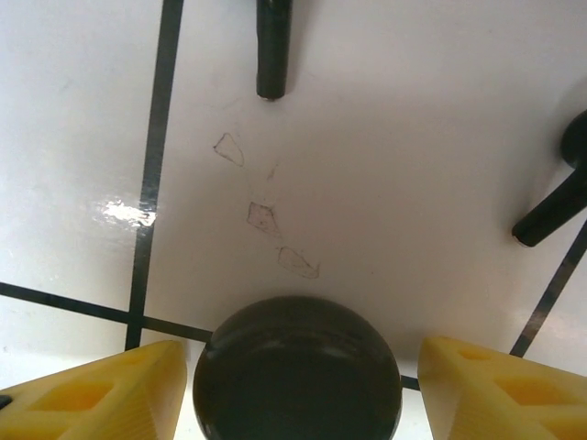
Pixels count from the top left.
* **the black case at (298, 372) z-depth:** 7.8 centimetres
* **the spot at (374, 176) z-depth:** 7.9 centimetres
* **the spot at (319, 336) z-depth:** 7.9 centimetres
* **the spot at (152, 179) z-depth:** 8.1 centimetres
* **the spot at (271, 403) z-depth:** 8.0 centimetres
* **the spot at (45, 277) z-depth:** 9.1 centimetres
